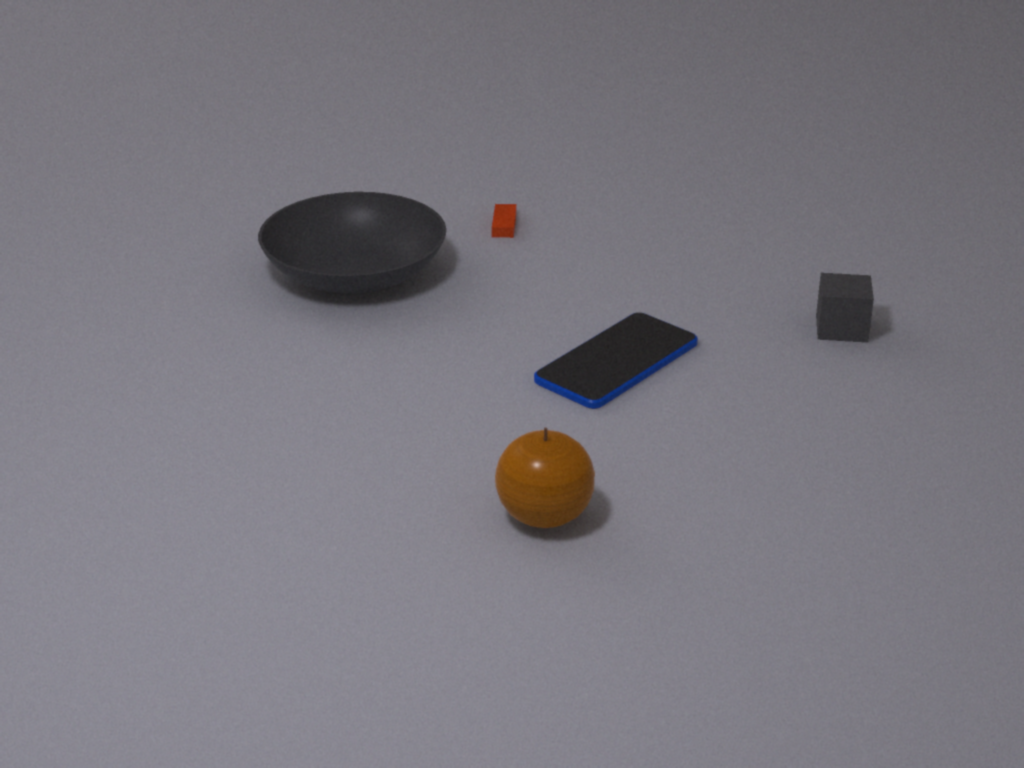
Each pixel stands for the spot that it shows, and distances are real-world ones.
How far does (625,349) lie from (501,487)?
26.1cm

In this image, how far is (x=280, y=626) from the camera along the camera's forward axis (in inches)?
43.31

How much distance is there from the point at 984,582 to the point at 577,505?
0.925 feet

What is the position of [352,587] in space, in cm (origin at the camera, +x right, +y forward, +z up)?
(-10.8, 113.5, -13.8)

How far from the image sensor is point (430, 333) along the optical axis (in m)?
1.428

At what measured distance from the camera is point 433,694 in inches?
41.12

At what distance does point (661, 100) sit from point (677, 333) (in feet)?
1.760

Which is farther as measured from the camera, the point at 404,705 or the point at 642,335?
the point at 642,335

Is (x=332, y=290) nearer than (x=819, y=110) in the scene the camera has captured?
Yes

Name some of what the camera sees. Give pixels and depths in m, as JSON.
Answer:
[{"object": "phone", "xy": [615, 360], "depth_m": 1.374}, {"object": "bowl", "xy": [352, 240], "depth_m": 1.562}]

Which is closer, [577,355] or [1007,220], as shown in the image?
[577,355]

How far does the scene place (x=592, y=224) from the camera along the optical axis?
5.269 ft

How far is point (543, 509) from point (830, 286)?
1.283ft

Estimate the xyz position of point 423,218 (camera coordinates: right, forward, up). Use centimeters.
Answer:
(-8.2, 154.6, 15.3)

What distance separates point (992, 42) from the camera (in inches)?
79.82

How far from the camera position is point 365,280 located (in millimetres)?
1437

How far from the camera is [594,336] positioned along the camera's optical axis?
1.407 metres

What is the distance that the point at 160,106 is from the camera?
6.094 feet
